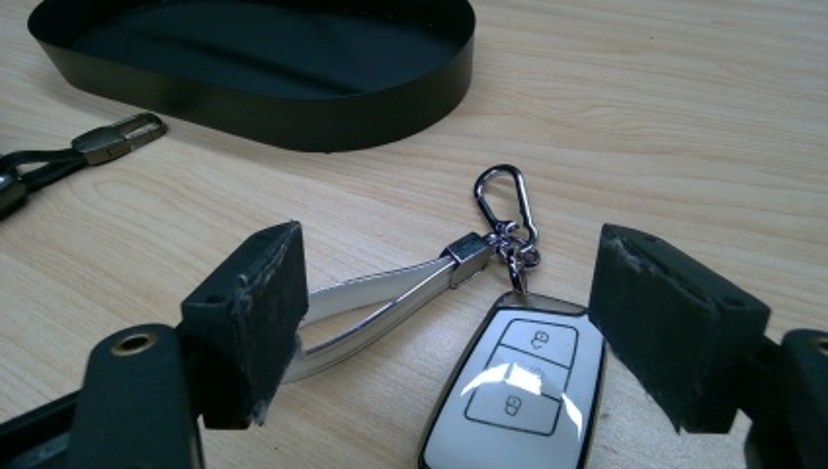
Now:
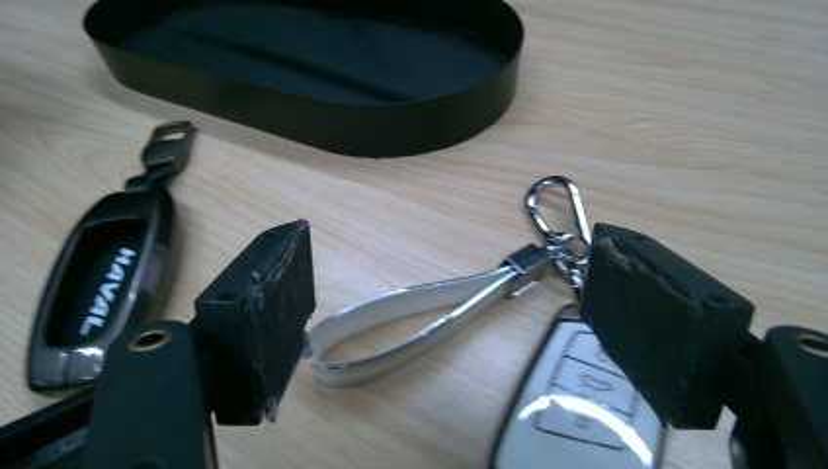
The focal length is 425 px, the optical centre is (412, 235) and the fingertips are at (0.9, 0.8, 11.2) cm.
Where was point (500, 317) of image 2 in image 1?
[442, 307]
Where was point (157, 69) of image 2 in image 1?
[104, 69]
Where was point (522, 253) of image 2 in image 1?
[462, 241]
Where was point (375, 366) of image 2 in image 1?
[315, 360]
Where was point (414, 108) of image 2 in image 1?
[368, 100]
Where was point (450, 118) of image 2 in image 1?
[403, 109]
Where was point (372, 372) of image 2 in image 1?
[312, 367]
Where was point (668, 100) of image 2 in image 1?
[622, 86]
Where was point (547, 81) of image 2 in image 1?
[502, 70]
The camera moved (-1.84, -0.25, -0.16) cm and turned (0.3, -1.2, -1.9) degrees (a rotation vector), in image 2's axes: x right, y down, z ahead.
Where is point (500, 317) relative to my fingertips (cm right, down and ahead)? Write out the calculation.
In image 1: (442, 307)
Lens distortion: small
With the camera's turn undone = (442, 307) rotated by (-0.3, 1.2, 1.9) degrees = (449, 311)
Parallax in x = 449 - 500 = -51 px
Pixels from centre = 449 - 412 = 37 px
Depth = (focal length * move right - pixels from centre * move ahead) / parallax = (425 * (-1.84) - 37 * (-0.16)) / (-51) = (-782 - (-5.92)) / (-51) = -776.08 / (-51) = 15.2 cm
Right of the camera = (x - centre x) * depth / focal length = (500 - 412) * 15.2 / 425 = 3.1 cm
Down from the camera = (y - centre y) * depth / focal length = (317 - 235) * 15.2 / 425 = 2.9 cm
From the fingertips = (right, down, depth) - fingertips = (3.1, 2.9, 15.2) - (0.9, 0.8, 11.2) = (2.2, 2.1, 4.0) cm
If I closed now, would that point be between the fingertips? no
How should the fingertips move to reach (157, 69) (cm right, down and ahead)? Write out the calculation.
In image 1: (104, 69)
Lens distortion: small
With the camera's turn undone = (104, 69) rotated by (-0.3, 1.2, 1.9) degrees = (123, 64)
Parallax in x = 123 - 157 = -34 px
Pixels from centre = 123 - 412 = -289 px
Depth = (focal length * move right - pixels from centre * move ahead) / parallax = (425 * (-1.84) - (-289) * (-0.16)) / (-34) = (-782 - 46.24) / (-34) = -828.24 / (-34) = 24.4 cm
Right of the camera ≈ -14.8 cm
Down from the camera ≈ -9.7 cm
From the fingertips = (right, down, depth) - fingertips = (-14.8, -9.7, 24.4) - (0.9, 0.8, 11.2) = (-15.7, -10.5, 13.2) cm
If I closed now, would that point be between the fingertips? no
